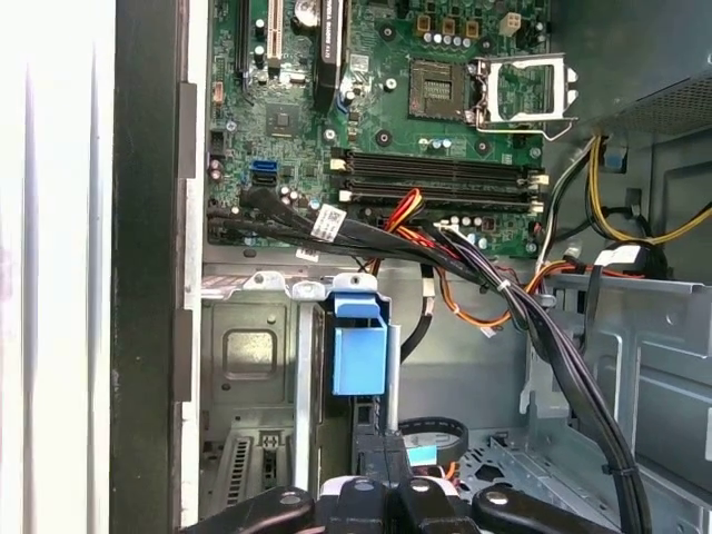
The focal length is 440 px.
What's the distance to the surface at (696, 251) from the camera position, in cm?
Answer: About 32.1 centimetres
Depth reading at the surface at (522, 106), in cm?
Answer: About 32.7 centimetres
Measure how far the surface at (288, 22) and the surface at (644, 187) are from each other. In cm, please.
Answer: About 30.9 centimetres
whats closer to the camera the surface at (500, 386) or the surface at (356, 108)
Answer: The surface at (356, 108)
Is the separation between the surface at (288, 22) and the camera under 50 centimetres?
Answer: Yes
